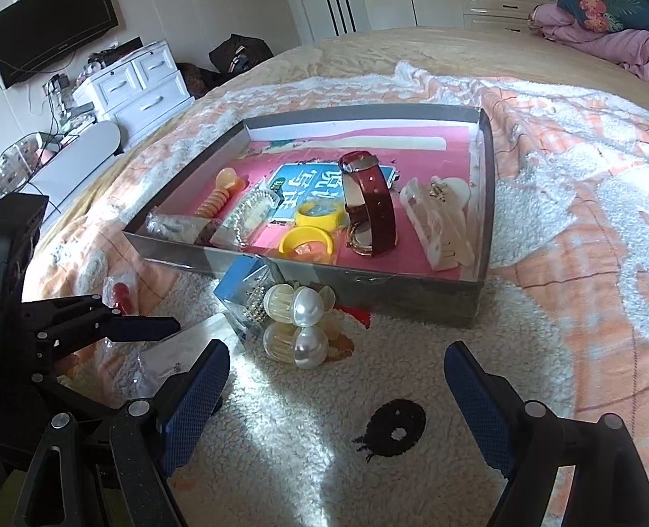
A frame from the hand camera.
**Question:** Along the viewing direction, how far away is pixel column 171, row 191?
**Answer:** The camera is 301 millimetres from pixel column 171, row 191.

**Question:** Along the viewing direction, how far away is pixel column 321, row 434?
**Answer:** The camera is 131 millimetres from pixel column 321, row 434.

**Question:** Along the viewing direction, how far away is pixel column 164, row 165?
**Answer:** The camera is 456 millimetres from pixel column 164, row 165.

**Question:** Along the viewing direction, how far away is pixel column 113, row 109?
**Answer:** The camera is 1106 millimetres from pixel column 113, row 109.

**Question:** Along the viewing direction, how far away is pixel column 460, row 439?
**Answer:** The camera is 111 millimetres from pixel column 460, row 439.

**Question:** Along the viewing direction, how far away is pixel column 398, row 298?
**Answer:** The camera is 154 millimetres from pixel column 398, row 298.

